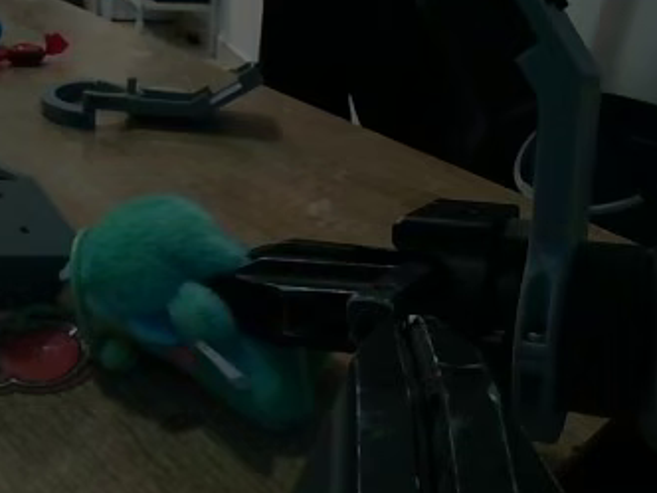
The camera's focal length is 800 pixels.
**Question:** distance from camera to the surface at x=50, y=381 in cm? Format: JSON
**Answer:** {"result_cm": 28.7}

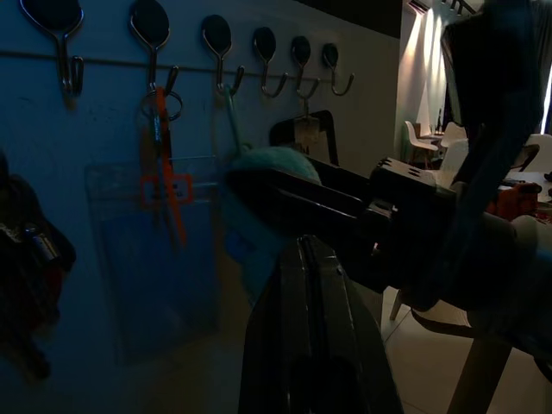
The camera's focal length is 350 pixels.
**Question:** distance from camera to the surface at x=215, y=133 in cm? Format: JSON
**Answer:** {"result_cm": 21.8}

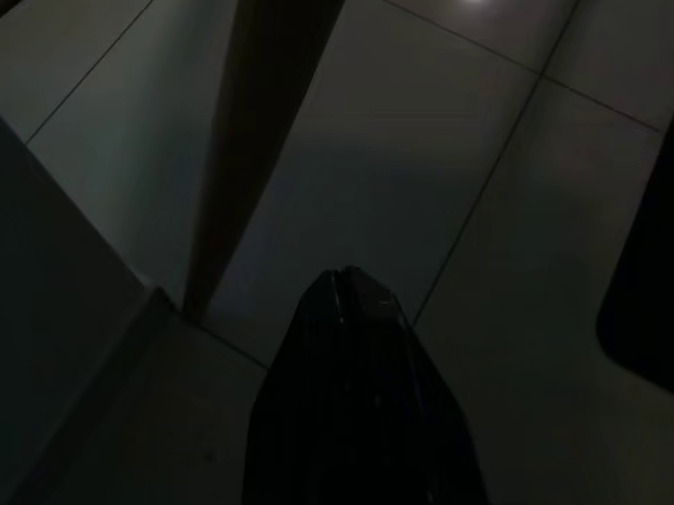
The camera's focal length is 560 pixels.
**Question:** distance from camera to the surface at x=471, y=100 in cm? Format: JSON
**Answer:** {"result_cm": 86.0}

